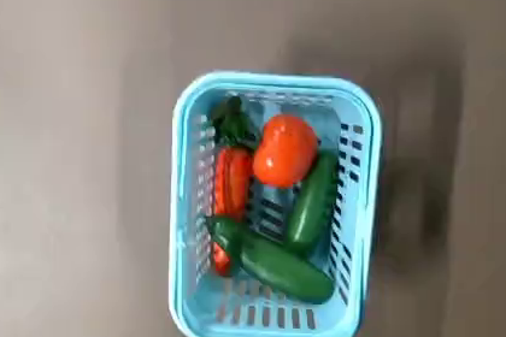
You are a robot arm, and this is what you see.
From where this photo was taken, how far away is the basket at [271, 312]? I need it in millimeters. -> 532mm
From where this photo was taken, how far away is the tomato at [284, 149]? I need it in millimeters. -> 518mm
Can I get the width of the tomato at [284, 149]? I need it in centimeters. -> 6.7cm
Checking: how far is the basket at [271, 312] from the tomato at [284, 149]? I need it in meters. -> 0.186m
